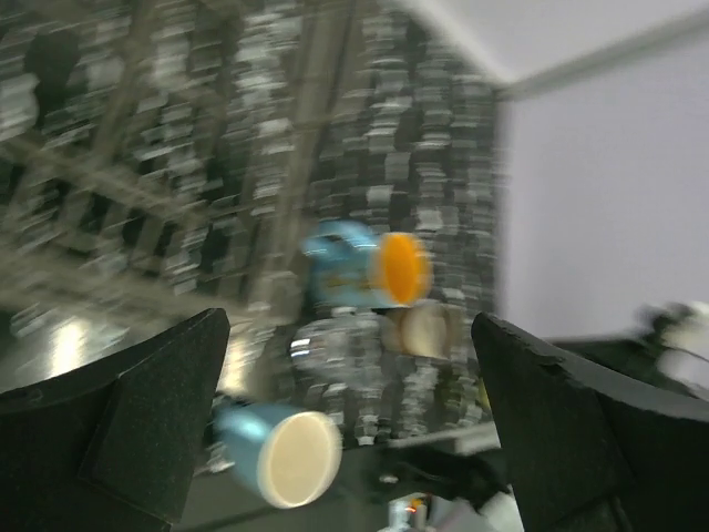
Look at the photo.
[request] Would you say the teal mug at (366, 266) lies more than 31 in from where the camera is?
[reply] No
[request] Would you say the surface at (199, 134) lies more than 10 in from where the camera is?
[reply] Yes
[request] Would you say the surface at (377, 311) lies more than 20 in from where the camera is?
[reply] Yes
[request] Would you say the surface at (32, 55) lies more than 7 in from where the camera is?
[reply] Yes
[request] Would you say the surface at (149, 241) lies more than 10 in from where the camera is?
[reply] Yes
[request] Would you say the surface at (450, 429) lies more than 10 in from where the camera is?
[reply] Yes
